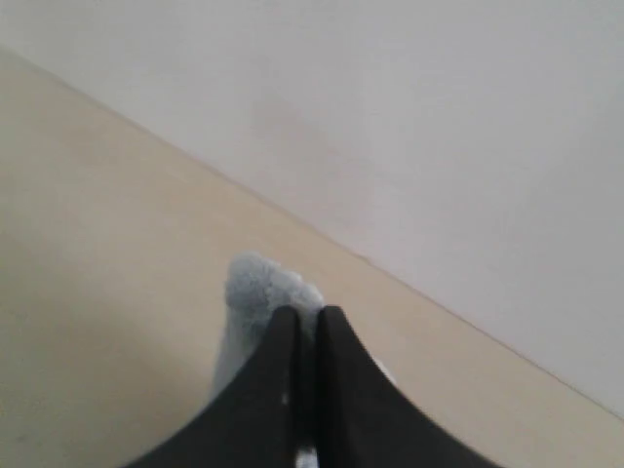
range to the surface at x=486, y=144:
45.1 centimeters
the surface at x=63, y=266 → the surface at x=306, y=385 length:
53.2 centimeters
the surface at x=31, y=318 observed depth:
51.1 centimeters
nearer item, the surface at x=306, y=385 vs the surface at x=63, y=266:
The surface at x=306, y=385
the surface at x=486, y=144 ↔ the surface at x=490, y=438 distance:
31.4 centimeters
